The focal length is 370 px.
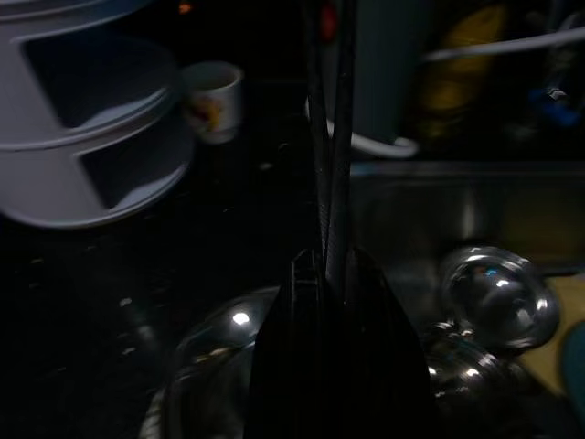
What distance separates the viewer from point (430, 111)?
53.0 centimetres

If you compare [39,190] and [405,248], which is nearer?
[39,190]

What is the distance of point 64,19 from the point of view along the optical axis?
0.281m

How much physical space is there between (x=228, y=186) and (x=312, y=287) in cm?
40.0

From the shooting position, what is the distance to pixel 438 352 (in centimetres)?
48.8

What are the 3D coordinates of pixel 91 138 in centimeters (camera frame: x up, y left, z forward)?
(7.2, 19.1, 34.4)

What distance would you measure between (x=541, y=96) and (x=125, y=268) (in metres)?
0.555

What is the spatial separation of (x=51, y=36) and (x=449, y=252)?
0.567 metres

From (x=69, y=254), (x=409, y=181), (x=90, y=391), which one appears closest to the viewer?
(x=90, y=391)

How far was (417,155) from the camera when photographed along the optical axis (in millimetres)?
522

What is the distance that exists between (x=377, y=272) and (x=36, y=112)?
0.332 m

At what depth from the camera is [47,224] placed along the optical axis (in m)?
0.404

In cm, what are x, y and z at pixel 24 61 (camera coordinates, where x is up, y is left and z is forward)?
(11.4, 20.1, 27.2)

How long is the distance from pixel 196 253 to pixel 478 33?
42.4 centimetres

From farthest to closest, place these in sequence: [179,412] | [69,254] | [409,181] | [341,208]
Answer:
[409,181], [69,254], [179,412], [341,208]

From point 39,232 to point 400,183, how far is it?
450 mm

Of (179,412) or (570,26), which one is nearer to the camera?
(179,412)

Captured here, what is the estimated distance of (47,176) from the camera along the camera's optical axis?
1.149 feet

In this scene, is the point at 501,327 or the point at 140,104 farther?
the point at 501,327

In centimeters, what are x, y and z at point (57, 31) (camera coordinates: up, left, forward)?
(14.1, 18.3, 28.1)

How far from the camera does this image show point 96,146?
35.1 centimetres

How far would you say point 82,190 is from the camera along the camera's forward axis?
367 mm

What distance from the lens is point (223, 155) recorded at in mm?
508
